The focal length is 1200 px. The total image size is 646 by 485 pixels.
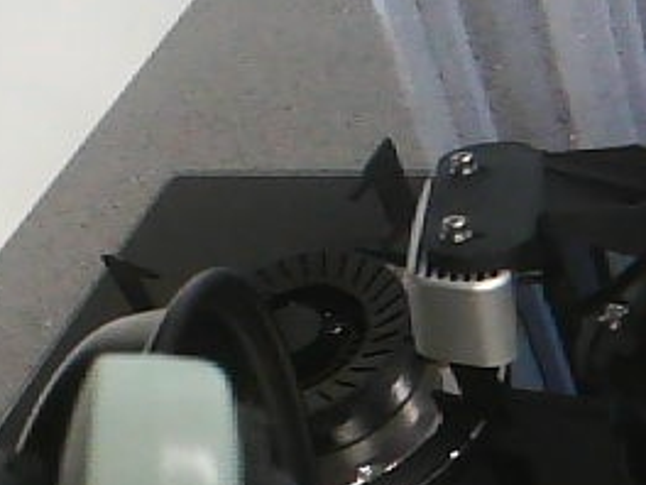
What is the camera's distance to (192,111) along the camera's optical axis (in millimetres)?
817

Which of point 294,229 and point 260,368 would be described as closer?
point 260,368

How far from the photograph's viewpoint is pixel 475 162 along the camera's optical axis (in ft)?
1.06

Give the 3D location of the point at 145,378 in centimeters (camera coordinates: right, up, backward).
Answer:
(-1.6, -1.3, -11.0)

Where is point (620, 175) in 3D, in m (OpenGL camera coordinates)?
(0.070, 0.016, -0.305)

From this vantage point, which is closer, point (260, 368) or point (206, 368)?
point (206, 368)

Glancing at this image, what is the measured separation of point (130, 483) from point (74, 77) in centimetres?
75.0

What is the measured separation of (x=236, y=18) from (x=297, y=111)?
0.16 m

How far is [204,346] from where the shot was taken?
23.7cm

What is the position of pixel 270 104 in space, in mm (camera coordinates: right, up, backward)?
(-34, 90, -789)

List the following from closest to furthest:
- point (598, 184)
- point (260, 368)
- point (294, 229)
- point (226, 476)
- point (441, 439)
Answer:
point (226, 476) < point (260, 368) < point (598, 184) < point (441, 439) < point (294, 229)

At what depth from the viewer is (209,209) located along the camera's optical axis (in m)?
0.71

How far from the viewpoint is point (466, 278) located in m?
0.29

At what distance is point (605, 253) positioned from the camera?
306 mm

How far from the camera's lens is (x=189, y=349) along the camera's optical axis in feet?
0.74

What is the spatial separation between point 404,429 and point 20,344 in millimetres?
269

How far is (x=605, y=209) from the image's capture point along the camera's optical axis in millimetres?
296

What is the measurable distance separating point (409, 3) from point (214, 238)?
0.790 feet

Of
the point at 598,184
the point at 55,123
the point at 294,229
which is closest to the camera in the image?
the point at 598,184

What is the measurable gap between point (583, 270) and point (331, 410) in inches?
8.74

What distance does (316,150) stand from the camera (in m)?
0.73

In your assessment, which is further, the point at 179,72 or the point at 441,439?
the point at 179,72

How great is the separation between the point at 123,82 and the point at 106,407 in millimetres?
788
